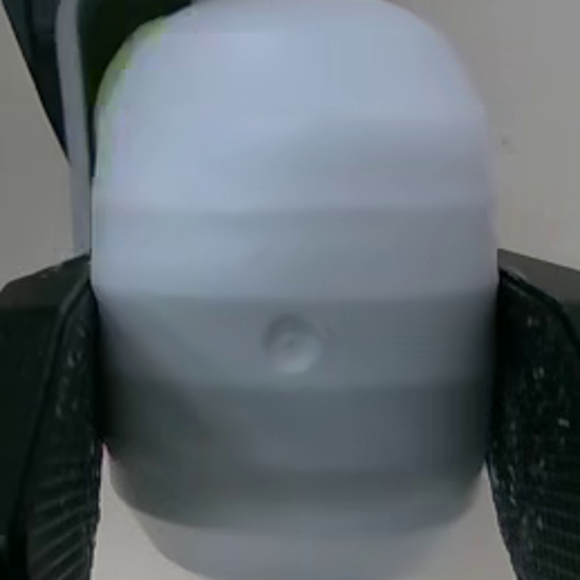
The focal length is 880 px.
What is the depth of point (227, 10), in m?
0.089
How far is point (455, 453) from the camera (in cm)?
8.5
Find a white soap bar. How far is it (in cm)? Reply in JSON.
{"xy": [294, 236], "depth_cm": 7.9}
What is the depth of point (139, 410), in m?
0.086
